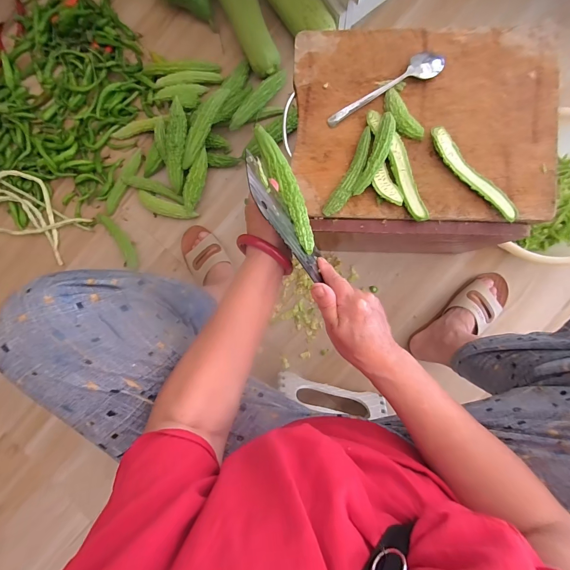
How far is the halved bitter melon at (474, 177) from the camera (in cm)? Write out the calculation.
Edges: (430, 131), (513, 221)
Physical size across the line of sight: about 18.5 cm
Size in pixels = sqrt((513 - 430)^2 + (221 - 131)^2) = 122 px
Focal length: about 320 px
Depth = focal length * physical size / size in pixels = 320 * 18.5 / 122 = 48.5 cm
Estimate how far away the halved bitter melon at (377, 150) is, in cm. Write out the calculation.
Edges: (389, 112), (358, 195)
Physical size across the line of sight: about 13.6 cm
Size in pixels = sqrt((389 - 358)^2 + (195 - 112)^2) = 89 px
Depth = focal length * physical size / size in pixels = 320 * 13.6 / 89 = 48.9 cm
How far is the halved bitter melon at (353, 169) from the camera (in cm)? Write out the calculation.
Edges: (371, 131), (327, 217)
Physical size across the line of sight: about 15.0 cm
Size in pixels = sqrt((371 - 327)^2 + (217 - 131)^2) = 97 px
Depth = focal length * physical size / size in pixels = 320 * 15.0 / 97 = 49.5 cm
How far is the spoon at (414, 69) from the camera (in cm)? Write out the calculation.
Edges: (328, 118), (445, 61)
Physical size across the line of sight: about 19.9 cm
Size in pixels = sqrt((445 - 328)^2 + (118 - 61)^2) = 130 px
Depth = focal length * physical size / size in pixels = 320 * 19.9 / 130 = 49.0 cm
